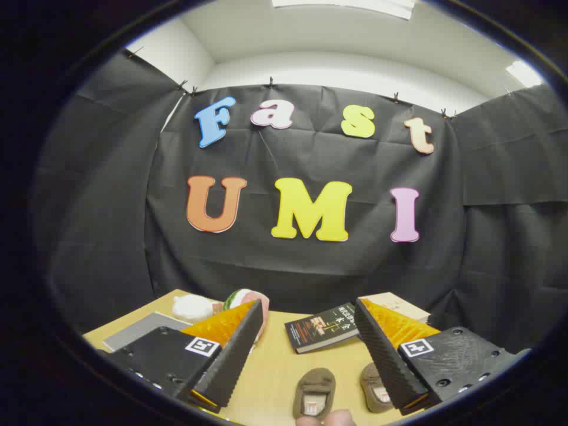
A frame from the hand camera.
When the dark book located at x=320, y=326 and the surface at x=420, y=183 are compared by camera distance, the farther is the surface at x=420, y=183.
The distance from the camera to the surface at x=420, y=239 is 30.2 inches.
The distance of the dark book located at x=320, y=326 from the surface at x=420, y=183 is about 35.3 inches.
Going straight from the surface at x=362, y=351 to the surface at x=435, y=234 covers 29.7 inches.
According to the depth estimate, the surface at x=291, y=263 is 32.7 inches from the camera.
